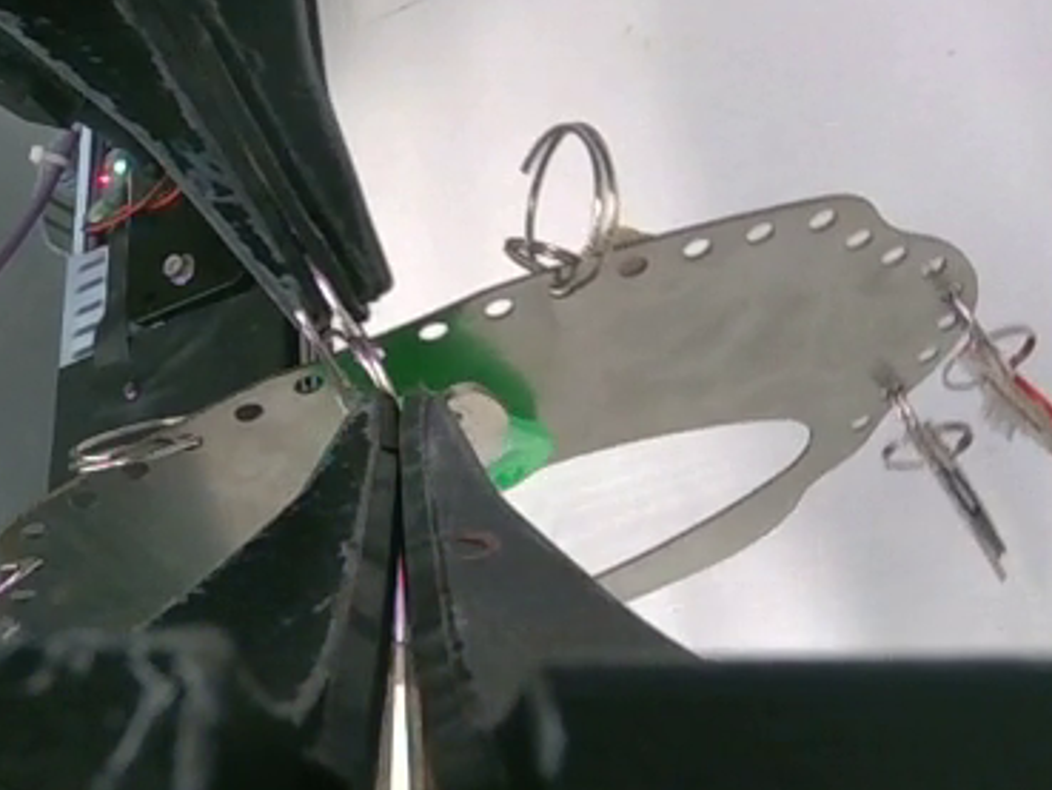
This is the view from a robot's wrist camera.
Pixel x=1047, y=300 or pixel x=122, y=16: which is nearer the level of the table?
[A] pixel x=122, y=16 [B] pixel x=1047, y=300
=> [B]
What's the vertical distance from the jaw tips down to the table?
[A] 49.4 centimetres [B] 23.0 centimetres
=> [B]
